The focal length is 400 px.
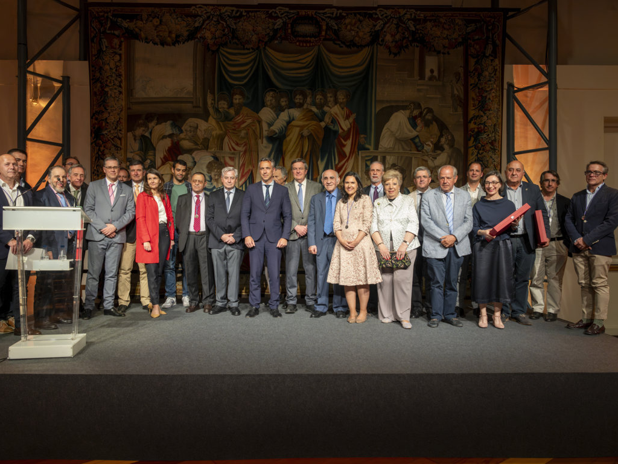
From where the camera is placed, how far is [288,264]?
4.80 meters

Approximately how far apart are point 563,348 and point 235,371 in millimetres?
2760

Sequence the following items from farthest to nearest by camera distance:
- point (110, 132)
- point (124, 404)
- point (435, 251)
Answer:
point (110, 132), point (435, 251), point (124, 404)

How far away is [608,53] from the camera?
21.6 ft

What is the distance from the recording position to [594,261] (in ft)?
14.0

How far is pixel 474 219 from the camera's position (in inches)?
173

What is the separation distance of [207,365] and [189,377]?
8.9 inches

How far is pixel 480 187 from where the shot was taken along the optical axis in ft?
16.3

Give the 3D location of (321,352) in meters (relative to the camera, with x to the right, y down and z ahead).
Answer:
(0.10, 0.96, 3.21)

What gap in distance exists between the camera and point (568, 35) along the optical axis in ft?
21.6

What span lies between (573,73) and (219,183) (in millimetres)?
5763

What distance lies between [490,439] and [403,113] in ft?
16.0

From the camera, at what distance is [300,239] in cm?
480

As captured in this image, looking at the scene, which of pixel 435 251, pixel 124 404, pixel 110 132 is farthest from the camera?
pixel 110 132

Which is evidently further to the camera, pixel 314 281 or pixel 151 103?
pixel 151 103

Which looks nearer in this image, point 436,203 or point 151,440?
point 151,440

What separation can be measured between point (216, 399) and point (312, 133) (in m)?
4.59

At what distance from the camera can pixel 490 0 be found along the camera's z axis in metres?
6.57

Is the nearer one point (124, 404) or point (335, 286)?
point (124, 404)

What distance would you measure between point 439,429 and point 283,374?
43.2 inches

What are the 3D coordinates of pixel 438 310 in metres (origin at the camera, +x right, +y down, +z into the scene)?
(1.36, 0.83, 4.27)

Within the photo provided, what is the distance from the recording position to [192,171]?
624 centimetres

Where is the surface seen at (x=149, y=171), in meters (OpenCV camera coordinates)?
(-1.89, -0.72, 4.74)
